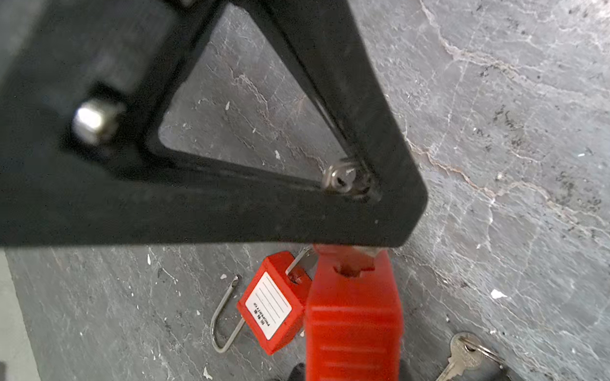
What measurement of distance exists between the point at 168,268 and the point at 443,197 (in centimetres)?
24.4

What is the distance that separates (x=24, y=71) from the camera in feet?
0.137

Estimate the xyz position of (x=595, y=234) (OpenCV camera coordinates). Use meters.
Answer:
(0.117, 0.016, 0.116)

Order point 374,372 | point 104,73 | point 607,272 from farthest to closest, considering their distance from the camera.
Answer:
1. point 607,272
2. point 374,372
3. point 104,73

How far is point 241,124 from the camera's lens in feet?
0.792

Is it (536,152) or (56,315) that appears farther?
(56,315)

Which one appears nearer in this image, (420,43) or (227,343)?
(420,43)

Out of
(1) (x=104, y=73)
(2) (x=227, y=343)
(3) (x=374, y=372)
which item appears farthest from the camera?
(2) (x=227, y=343)

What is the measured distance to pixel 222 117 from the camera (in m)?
0.253

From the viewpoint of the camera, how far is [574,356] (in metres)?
0.120

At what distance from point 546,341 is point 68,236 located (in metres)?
0.167

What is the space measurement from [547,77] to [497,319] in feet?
0.336

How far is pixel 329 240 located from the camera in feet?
0.229

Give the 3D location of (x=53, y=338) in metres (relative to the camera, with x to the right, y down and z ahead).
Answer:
(-0.318, 0.180, 0.467)

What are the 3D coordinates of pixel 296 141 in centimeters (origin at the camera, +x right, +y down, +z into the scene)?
(-0.3, -2.9, 21.0)

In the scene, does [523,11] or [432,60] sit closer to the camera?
[523,11]

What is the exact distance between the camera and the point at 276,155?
221mm

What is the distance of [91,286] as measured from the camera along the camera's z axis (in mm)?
396

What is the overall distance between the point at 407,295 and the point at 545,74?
116 millimetres

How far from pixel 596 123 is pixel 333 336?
0.131m

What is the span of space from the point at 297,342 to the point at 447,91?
0.168 meters

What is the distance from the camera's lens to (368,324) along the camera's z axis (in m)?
0.065

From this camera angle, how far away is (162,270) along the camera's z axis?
30.7cm
